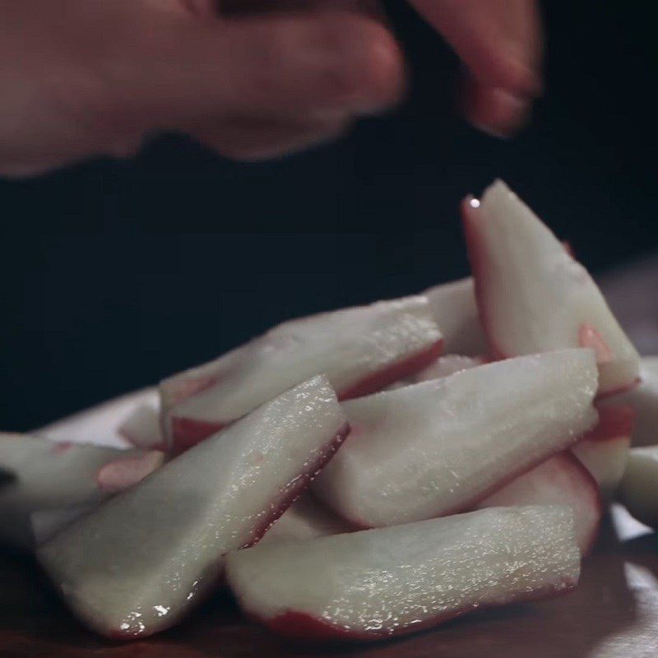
Q1. Is the point at (535, 326) further away from the camera than the point at (283, 2)? True or false?
A1. True

Q2. How much is the distance from the point at (283, 2) to the juicy fruit slice at pixel (407, 573) (centimetres)?
A2. 9.6 centimeters

Q3. Less than 11 centimeters between the lens and the juicy fruit slice at pixel (407, 573)? True or false?
A3. False

Q4. Taking depth into account, what's the distance between the point at (312, 75) and the point at (496, 426) (centimetres)?
A4. 7.6 centimeters

Q5. Estimate the camera's range to the point at (312, 75). In centimetres, please.
A5. 21.1 centimeters

